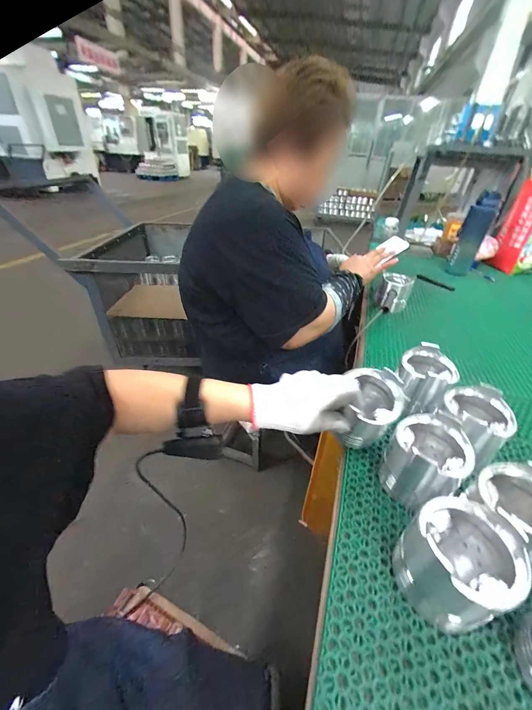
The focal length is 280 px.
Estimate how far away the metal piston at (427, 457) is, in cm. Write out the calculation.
Edges: (414, 414), (414, 512)
Real size ~ 12.5 cm
Apparent size = 512 - 414 = 98 px
Distance from the camera = focal length * real size / apparent size = 280 * 12.5 / 98 = 35.7 cm
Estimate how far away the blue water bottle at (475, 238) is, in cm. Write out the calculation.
Edges: (493, 191), (453, 275)
Real size ~ 33.4 cm
Apparent size = sqrt((493 - 453)**2 + (275 - 191)**2) = 93 px
Distance from the camera = focal length * real size / apparent size = 280 * 33.4 / 93 = 100.6 cm
